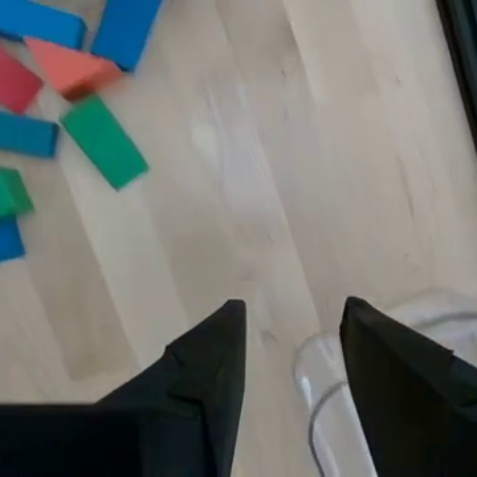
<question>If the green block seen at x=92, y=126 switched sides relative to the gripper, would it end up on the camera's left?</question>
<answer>no</answer>
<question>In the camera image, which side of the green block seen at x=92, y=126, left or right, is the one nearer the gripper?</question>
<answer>right</answer>
